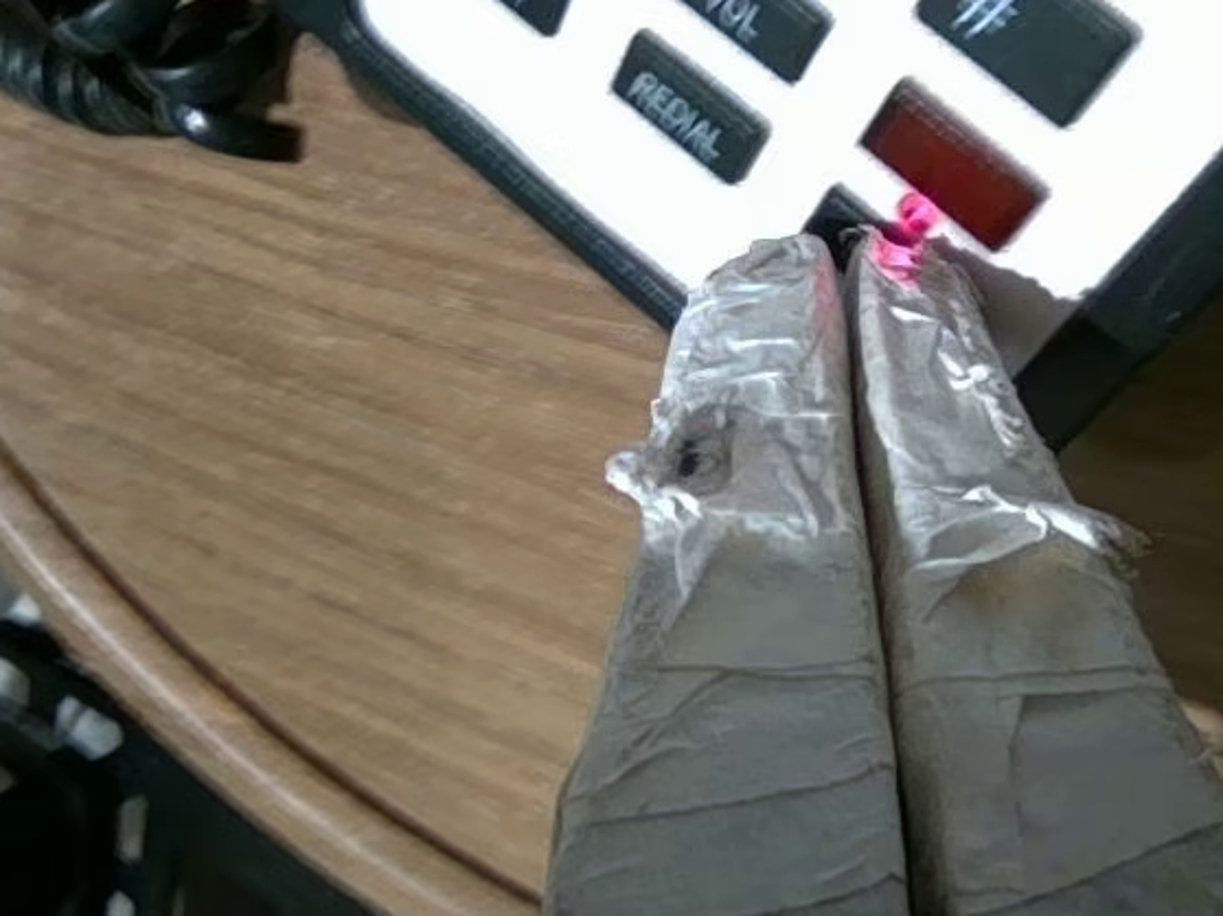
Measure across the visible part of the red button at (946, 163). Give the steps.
Physical size ≈ 1.4 cm
Edges: (882, 112), (1024, 225)
Size in the image = √((1024 - 882)² + (225 - 112)²) = 181 px
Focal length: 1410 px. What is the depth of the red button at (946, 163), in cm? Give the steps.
Distance = focal length × physical size / size in the image = 1410 × 1.4 / 181 = 10.9 cm
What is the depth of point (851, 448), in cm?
10.0
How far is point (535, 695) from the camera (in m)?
0.221
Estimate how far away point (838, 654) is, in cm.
8.4
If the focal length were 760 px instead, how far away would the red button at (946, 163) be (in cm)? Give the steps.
Distance = focal length × physical size / size in the image = 760 × 1.4 / 181 = 5.9 cm
